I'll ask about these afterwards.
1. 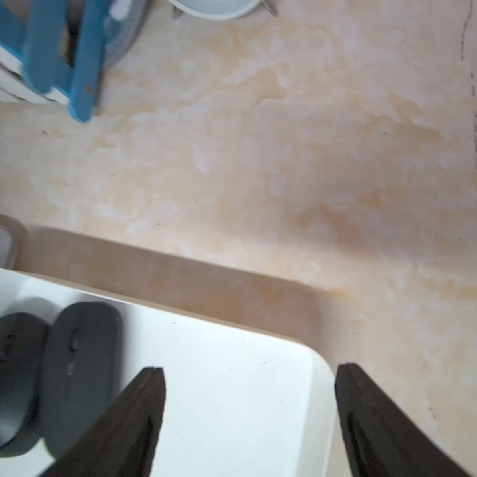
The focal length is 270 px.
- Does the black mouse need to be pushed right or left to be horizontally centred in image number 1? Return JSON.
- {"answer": "right"}
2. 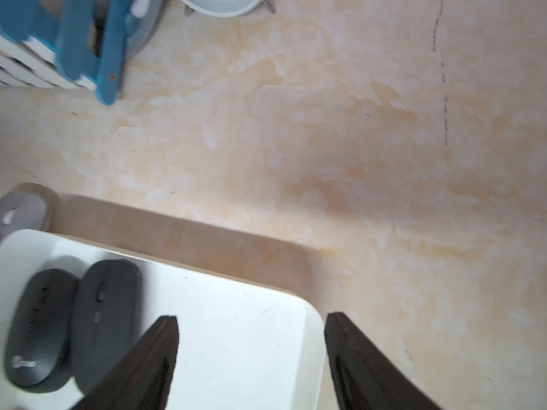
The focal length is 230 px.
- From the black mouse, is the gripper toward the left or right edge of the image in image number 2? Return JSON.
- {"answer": "right"}
